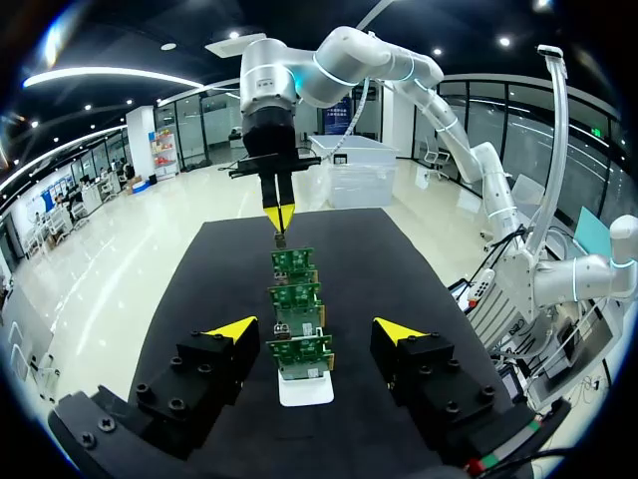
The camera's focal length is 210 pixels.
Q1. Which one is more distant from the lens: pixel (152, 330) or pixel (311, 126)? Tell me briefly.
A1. Looking at pixel (152, 330) and pixel (311, 126), the one further back is pixel (311, 126).

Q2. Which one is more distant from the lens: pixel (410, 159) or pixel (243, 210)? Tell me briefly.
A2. Looking at pixel (410, 159) and pixel (243, 210), the one further back is pixel (410, 159).

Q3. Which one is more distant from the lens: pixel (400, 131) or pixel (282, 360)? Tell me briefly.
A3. Looking at pixel (400, 131) and pixel (282, 360), the one further back is pixel (400, 131).

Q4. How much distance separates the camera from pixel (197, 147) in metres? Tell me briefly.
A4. The depth of pixel (197, 147) is 4.60 meters.

